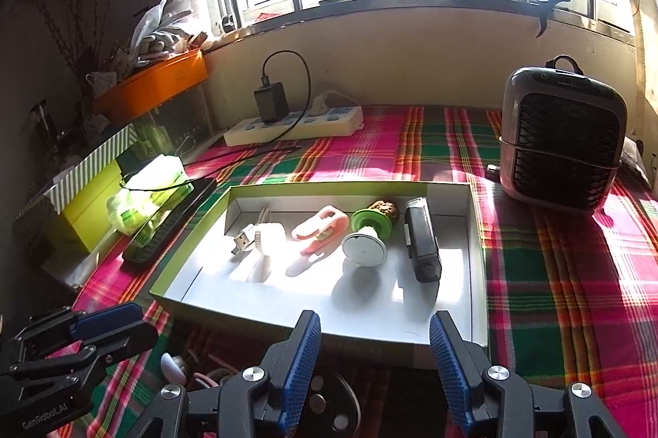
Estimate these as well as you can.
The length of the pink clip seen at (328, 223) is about 0.04 meters.
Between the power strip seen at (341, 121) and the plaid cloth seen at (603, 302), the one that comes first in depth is the plaid cloth.
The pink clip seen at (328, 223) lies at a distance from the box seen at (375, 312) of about 0.09 meters.
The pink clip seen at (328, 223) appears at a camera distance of 0.24 meters.
